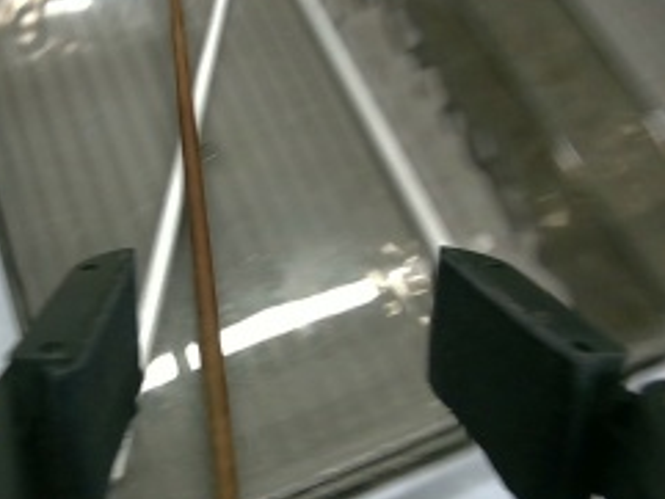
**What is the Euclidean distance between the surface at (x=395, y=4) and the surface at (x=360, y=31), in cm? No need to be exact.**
~3 centimetres

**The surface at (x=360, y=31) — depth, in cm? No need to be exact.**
~28 centimetres

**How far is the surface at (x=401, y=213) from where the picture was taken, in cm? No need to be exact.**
~25 centimetres

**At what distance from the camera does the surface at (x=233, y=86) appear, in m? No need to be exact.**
~0.25 metres

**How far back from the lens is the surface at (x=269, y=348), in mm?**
~210 millimetres

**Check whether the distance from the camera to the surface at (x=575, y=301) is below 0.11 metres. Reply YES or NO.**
NO

